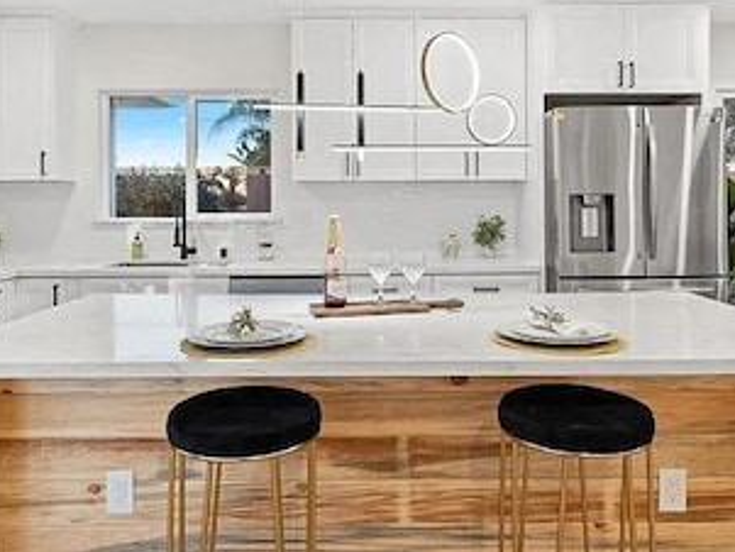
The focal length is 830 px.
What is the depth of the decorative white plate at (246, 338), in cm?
204.5
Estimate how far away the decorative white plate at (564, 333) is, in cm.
207.4
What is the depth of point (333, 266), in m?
2.59
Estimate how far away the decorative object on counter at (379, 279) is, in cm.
256.4
